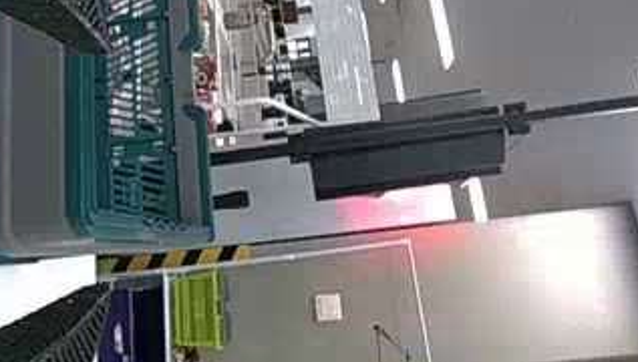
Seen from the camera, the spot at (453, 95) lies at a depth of 172.9 cm.
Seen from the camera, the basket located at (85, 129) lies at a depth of 25.6 cm.
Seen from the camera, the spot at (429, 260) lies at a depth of 222.1 cm.
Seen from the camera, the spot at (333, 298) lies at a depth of 219.2 cm.
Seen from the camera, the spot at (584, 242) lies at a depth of 222.2 cm.
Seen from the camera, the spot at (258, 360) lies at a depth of 213.8 cm.
